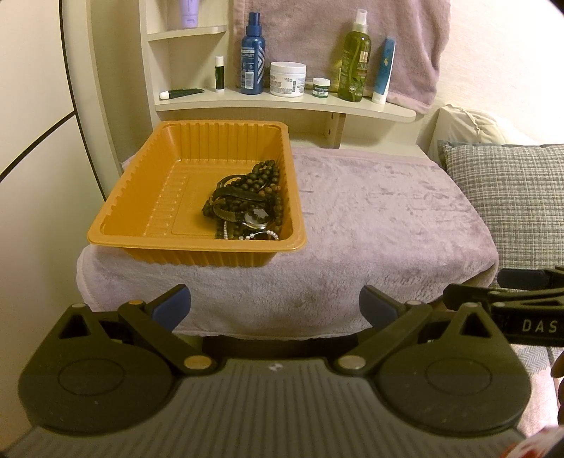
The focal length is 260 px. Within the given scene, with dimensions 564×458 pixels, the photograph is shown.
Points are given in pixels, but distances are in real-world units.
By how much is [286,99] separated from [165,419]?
0.46 metres

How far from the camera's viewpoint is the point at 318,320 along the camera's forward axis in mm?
345

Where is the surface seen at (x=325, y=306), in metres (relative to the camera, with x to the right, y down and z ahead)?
(0.065, 0.108, 0.326)

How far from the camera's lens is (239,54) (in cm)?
40.2

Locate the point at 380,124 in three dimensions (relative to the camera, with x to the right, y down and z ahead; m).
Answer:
(0.238, -0.224, 0.531)

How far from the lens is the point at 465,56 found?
1.336ft

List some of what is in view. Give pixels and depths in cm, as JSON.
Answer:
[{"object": "jewelry", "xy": [247, 208], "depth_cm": 29.2}, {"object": "towel", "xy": [370, 218], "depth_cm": 35.0}, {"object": "shelf", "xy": [282, 106], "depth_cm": 42.0}, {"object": "orange tray", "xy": [141, 197], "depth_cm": 31.1}]

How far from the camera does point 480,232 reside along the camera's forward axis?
13.40 inches

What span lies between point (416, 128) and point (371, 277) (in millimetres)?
434

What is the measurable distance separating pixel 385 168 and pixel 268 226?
29.4cm

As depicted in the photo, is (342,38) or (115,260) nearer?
(115,260)

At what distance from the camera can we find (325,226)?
0.33 metres

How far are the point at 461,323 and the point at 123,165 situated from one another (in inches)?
21.51

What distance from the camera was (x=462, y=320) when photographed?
0.07m

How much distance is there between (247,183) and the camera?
0.32m

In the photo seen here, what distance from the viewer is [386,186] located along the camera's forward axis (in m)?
0.41

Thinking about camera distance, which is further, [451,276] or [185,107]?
[185,107]

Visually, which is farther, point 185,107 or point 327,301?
point 185,107
